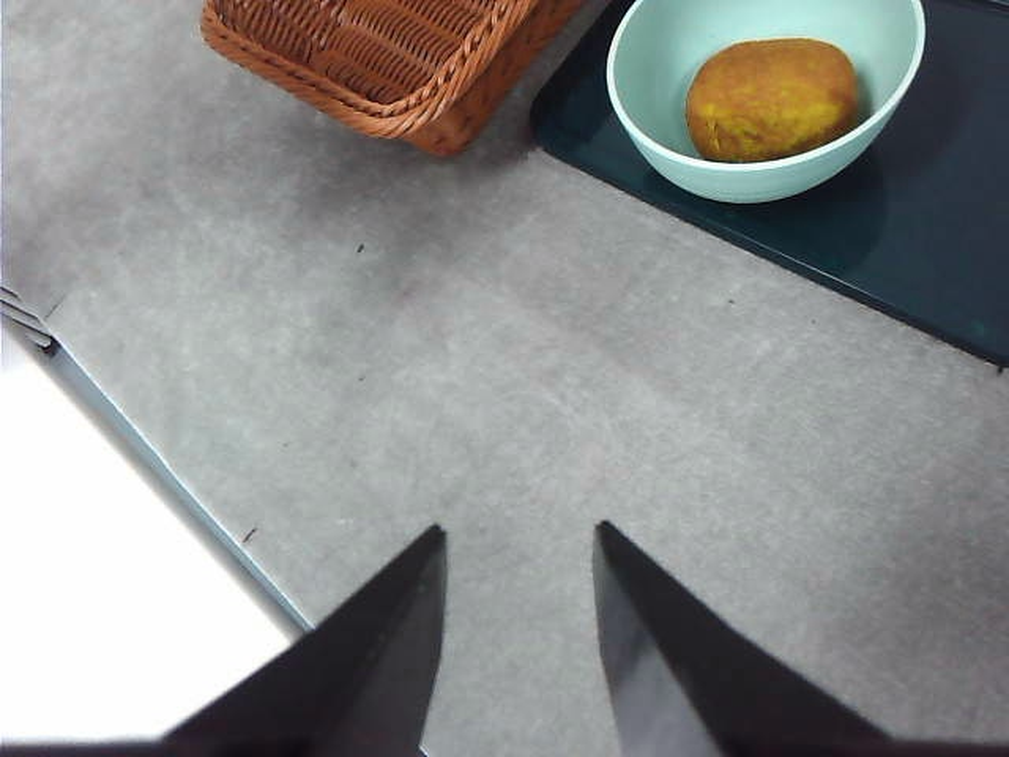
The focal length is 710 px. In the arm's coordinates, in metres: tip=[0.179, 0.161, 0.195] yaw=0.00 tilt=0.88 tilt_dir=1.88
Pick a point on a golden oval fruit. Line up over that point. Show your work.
Golden oval fruit: at (771, 98)
Spot straight below the gripper: (670, 643)
Gap right in the image ≈ 0.065 m
Gap up in the image ≈ 0.198 m
Image right, in the arm's axes = (cos(yaw), sin(yaw)) = (cos(0.00), sin(0.00)) = (1.000, 0.000)
Image up, in the arm's axes = (-sin(yaw), cos(yaw)) = (0.000, 1.000)
Move = gap right × image right + gap up × image up = 0.065 × (1.000, 0.000) + 0.198 × (0.000, 1.000) = (0.065, 0.198) m
New position = tip + move = (0.179, 0.161) + (0.065, 0.198) = (0.244, 0.359) m
Length of the move = √(0.065² + 0.198²) = 0.208 m
Lined up to begin with (within 0.02 m)? 0.208 ≥ 0.02, so no
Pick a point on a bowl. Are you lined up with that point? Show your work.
Bowl: at (768, 175)
Spot straight below the gripper: (670, 643)
Gap right in the image ≈ 0.059 m
Gap up in the image ≈ 0.161 m
Image right, in the arm's axes = (cos(yaw), sin(yaw)) = (cos(0.00), sin(0.00)) = (1.000, 0.000)
Image up, in the arm's axes = (-sin(yaw), cos(yaw)) = (0.000, 1.000)
Move = gap right × image right + gap up × image up = 0.059 × (1.000, 0.000) + 0.161 × (0.000, 1.000) = (0.059, 0.161) m
New position = tip + move = (0.179, 0.161) + (0.059, 0.161) = (0.238, 0.322) m
Length of the move = √(0.059² + 0.161²) = 0.171 m
Lined up (within 0.02 m)? 0.171 ≥ 0.02, so no
